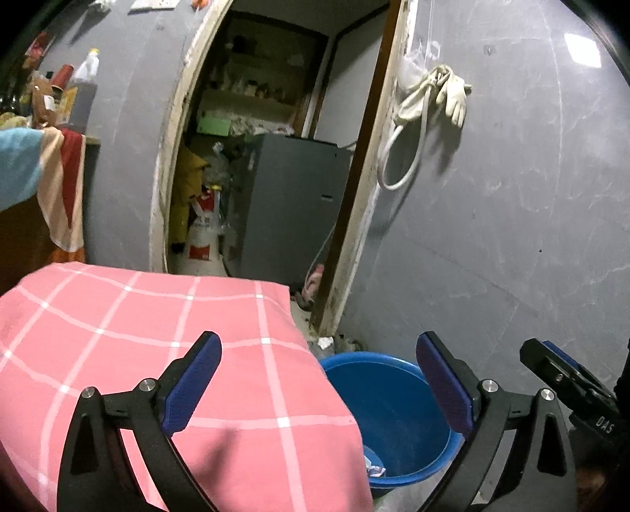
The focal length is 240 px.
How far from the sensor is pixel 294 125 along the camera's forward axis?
177.4 cm

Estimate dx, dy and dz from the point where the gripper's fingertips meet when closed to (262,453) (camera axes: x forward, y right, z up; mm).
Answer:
(10, -41, -110)

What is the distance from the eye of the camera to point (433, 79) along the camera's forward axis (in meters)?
0.586

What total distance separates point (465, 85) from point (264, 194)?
967 millimetres

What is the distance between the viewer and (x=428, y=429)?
32.8cm

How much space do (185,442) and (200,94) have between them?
2022 mm

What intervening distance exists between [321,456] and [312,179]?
115.6cm

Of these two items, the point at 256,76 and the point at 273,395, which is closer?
the point at 273,395

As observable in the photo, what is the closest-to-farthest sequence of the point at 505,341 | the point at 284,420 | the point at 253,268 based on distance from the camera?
the point at 284,420
the point at 505,341
the point at 253,268

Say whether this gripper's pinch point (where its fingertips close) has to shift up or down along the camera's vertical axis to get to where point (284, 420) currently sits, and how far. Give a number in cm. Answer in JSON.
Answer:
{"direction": "down", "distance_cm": 9.6}

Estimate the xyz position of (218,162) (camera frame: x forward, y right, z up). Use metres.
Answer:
(1.463, -0.673, 0.705)

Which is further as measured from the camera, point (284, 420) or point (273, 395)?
point (273, 395)

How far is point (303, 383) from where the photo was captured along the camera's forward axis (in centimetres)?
21.6

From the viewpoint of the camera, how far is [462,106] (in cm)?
55.0

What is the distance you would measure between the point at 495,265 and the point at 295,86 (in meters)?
1.989

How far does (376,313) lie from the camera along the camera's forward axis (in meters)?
0.986

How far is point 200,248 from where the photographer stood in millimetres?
1516

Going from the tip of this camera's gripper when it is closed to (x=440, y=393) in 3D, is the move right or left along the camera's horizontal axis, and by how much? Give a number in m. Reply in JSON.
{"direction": "right", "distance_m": 0.052}

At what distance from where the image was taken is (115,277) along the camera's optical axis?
28.8 centimetres

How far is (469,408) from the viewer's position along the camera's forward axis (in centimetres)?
5.8

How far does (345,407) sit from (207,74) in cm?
212.6

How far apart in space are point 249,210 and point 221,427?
101.3 cm

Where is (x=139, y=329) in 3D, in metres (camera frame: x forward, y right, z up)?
(0.226, -0.212, -0.077)

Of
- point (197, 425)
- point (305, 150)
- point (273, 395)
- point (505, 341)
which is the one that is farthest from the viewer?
point (305, 150)

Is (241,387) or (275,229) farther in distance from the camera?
(275,229)

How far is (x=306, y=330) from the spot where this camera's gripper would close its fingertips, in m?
1.048

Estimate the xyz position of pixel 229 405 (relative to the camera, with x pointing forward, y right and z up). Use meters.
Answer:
(0.175, -0.075, -0.121)
